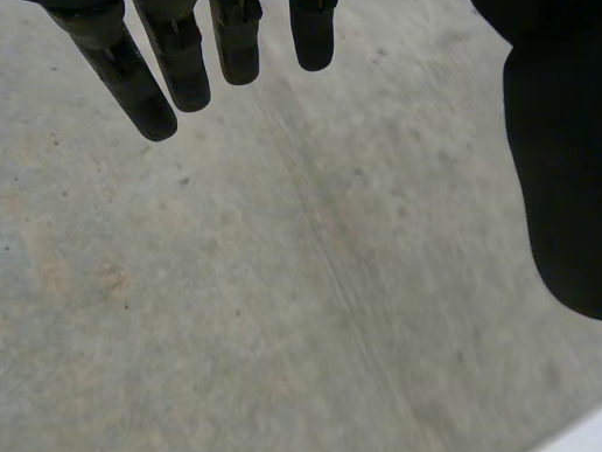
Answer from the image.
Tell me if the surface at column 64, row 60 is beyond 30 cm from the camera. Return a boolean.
True
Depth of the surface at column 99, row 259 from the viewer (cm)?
52.2 cm.
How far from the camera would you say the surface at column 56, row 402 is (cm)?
47.8 cm.
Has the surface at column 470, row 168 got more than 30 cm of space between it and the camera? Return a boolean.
True
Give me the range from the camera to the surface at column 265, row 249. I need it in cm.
55.3 cm.
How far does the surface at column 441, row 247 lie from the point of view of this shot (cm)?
58.7 cm.
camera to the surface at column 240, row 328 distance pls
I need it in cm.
52.1 cm.
